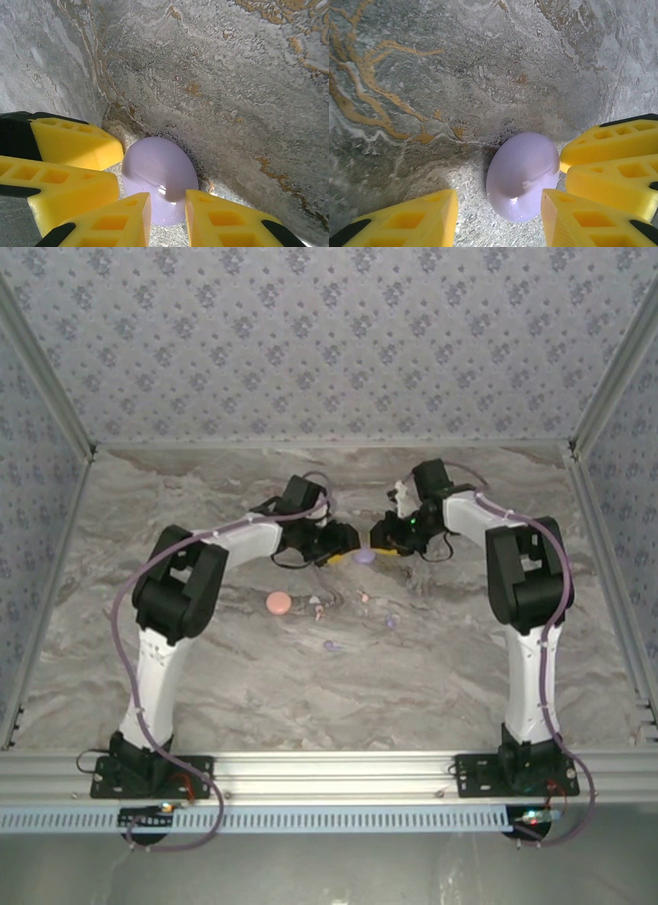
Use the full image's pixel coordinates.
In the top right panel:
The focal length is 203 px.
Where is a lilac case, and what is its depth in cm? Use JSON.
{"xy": [523, 175], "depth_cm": 9.6}
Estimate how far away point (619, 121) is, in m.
0.134
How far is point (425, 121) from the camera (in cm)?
7.9
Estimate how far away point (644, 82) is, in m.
0.296
